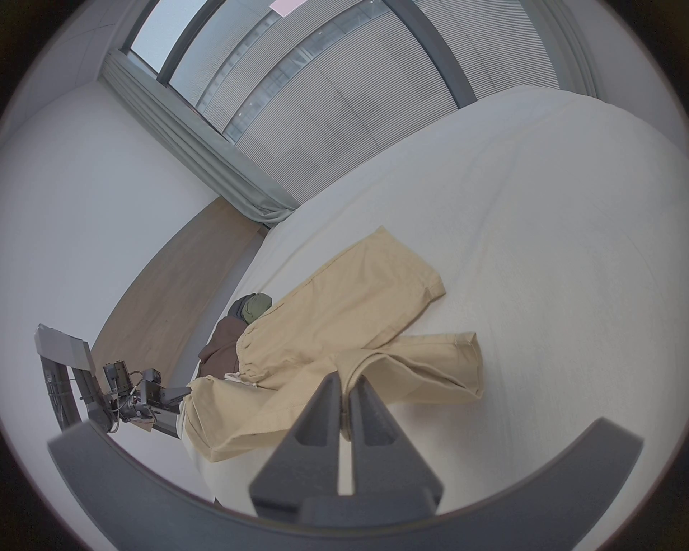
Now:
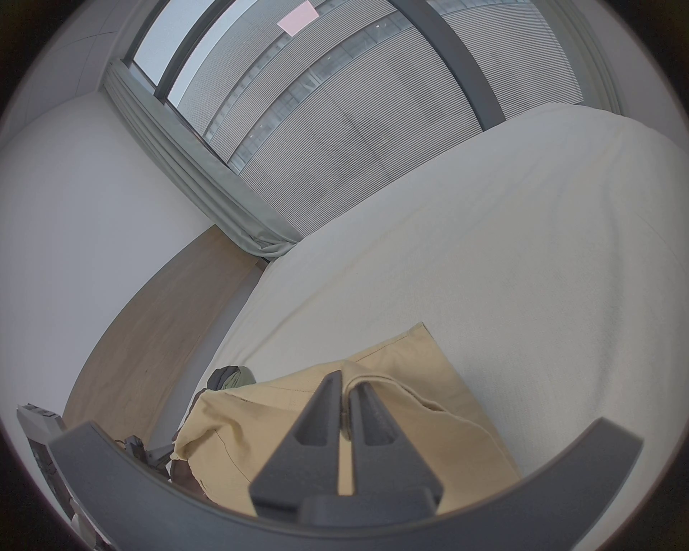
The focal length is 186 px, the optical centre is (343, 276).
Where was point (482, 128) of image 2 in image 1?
[458, 106]
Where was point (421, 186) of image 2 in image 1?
[398, 154]
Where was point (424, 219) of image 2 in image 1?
[394, 175]
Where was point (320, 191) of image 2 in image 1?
[315, 163]
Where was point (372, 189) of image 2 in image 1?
[361, 159]
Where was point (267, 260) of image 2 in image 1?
[268, 227]
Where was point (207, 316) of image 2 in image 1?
[219, 273]
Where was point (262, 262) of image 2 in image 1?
[263, 228]
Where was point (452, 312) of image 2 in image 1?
[401, 217]
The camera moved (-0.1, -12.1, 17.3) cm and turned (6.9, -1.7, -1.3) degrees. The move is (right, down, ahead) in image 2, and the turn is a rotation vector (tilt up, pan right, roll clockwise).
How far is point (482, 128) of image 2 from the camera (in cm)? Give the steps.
Match in image 1: (458, 106)
Lens distortion: too large to triangulate
Estimated depth ≈ 65.8 cm
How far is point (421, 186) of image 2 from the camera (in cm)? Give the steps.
Match in image 1: (398, 154)
Lens distortion: too large to triangulate
Estimated depth ≈ 56.2 cm
